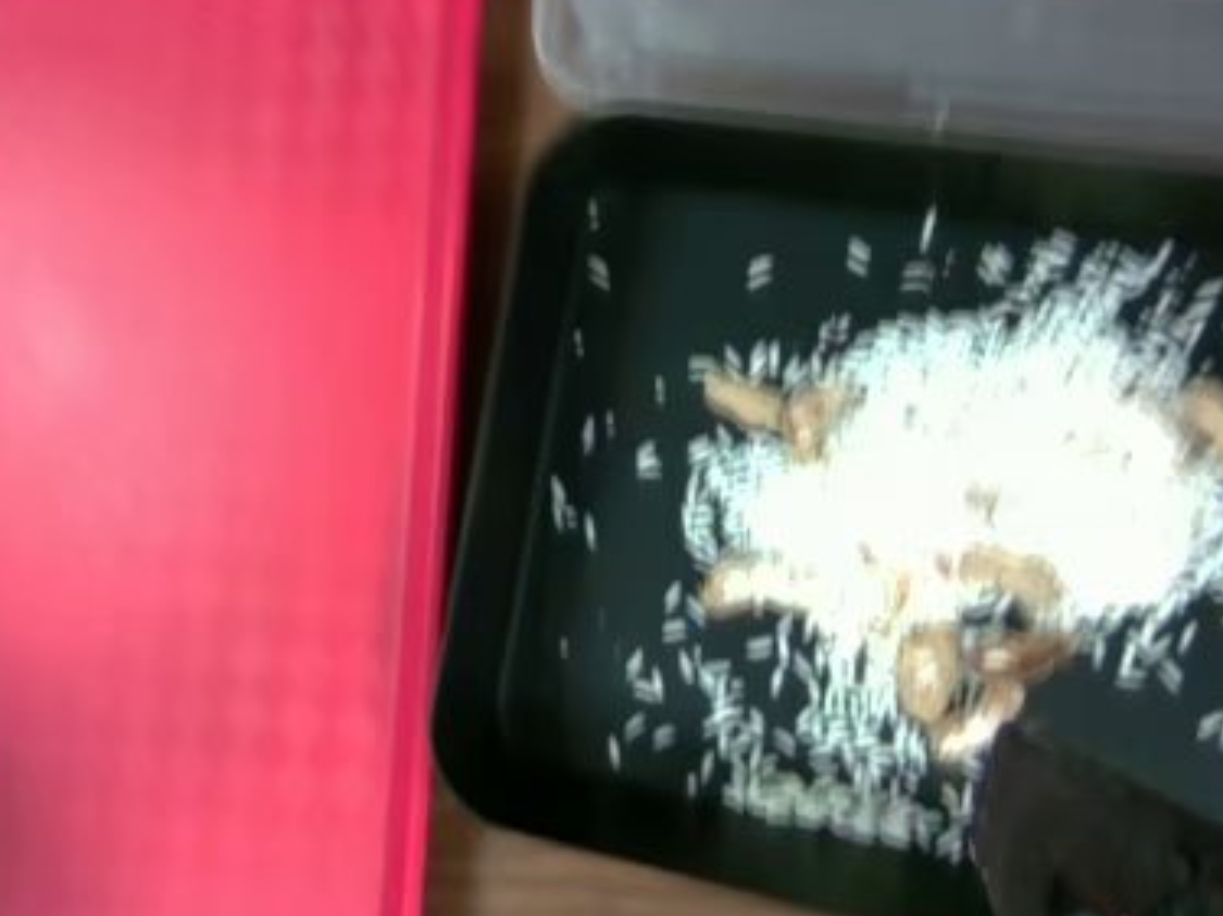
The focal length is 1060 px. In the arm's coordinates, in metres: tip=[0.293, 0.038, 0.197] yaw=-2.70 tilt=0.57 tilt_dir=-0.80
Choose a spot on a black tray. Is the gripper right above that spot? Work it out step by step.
Black tray: pixel (679, 200)
Going straight down, the gripper lands at: (617, 585)
Offset right in the picture ≈ 0.018 m
Offset up in the picture ≈ 0.109 m
Picture right, in the arm's axes = (cos(yaw), sin(yaw)) = (cos(-2.70), sin(-2.70)) = (-0.904, -0.427)
Picture up, in the arm's axes = (-sin(yaw), cos(yaw)) = (0.427, -0.904)
Move = offset right * picture right + offset up * picture up = 0.018 * (-0.904, -0.427) + 0.109 * (0.427, -0.904) = (0.030, -0.106) m
Target = tip + move = (0.293, 0.038) + (0.030, -0.106) = (0.323, -0.068) m
Length of the move = sqrt(0.030^2 + (-0.106)^2) = 0.110 m
Lined up (within 0.02 m)? 0.110 >= 0.02, so no
